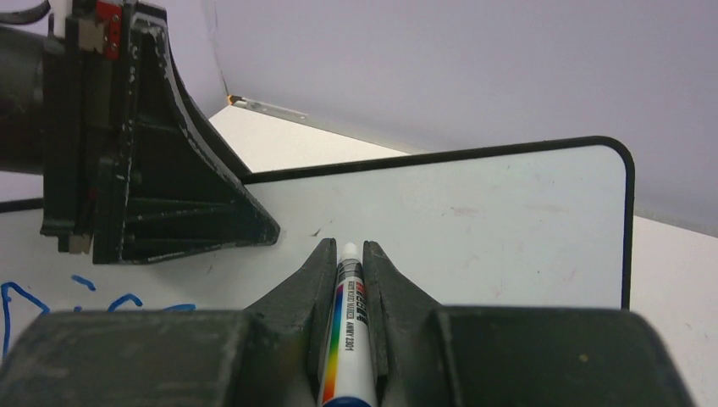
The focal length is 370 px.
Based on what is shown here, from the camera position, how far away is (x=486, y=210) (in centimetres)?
20.9

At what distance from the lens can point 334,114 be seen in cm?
74.2

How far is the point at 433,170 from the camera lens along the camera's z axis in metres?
0.204

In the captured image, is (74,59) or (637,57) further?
(637,57)

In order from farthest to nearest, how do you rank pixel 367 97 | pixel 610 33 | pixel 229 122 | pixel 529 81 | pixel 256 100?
pixel 256 100, pixel 229 122, pixel 367 97, pixel 529 81, pixel 610 33

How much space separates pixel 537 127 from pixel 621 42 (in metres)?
0.150

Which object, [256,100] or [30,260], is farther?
[256,100]

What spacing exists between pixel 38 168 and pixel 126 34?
6.1 cm

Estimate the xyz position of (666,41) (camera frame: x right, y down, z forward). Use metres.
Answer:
(0.356, -0.184, 0.416)

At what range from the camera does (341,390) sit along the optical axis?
68 mm

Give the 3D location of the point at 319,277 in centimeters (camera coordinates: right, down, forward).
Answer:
(-1.0, 2.0, 10.0)

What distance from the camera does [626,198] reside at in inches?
8.21

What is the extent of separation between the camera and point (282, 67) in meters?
0.726

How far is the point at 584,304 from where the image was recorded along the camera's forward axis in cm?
22.2

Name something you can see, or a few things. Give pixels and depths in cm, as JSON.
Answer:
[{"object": "white marker", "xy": [345, 339], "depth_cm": 8.1}]

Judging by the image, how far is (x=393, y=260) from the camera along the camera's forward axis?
0.212 meters

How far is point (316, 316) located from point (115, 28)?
115 millimetres

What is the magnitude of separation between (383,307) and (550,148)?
0.170m
